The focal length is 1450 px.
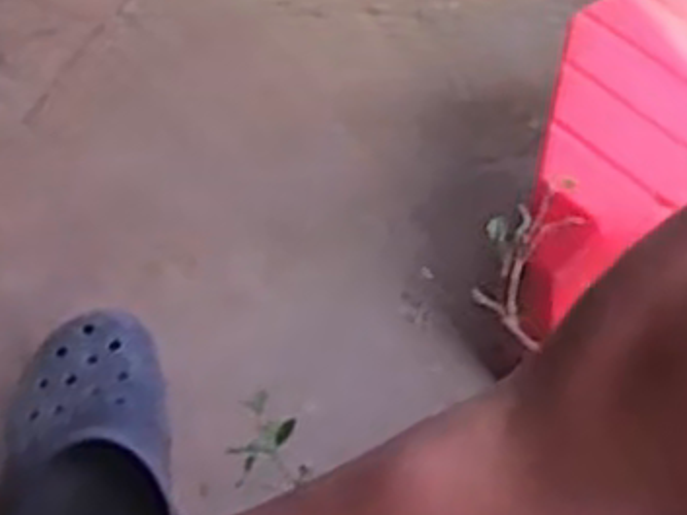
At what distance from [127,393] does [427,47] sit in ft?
1.69

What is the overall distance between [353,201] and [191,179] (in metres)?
0.15

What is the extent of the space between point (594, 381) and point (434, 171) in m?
0.99

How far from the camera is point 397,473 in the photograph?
0.27 metres

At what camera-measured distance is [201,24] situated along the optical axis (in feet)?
4.73

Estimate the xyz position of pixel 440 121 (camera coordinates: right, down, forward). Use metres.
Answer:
(0.086, -0.120, 1.269)

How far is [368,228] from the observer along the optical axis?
1.21 metres

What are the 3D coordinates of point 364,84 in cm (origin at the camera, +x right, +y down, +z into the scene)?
(2.0, -15.9, 132.0)

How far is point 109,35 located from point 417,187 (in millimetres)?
401

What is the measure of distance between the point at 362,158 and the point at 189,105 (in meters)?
0.19

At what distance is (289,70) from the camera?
1351 mm

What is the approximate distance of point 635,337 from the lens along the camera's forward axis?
0.25 m

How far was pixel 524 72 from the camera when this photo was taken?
131.0 centimetres

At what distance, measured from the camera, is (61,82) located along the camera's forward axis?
1404mm

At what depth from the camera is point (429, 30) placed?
1368mm

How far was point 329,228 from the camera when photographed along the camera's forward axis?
1222 mm

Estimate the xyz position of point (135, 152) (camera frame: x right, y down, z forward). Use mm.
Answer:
(-183, -95, 1306)
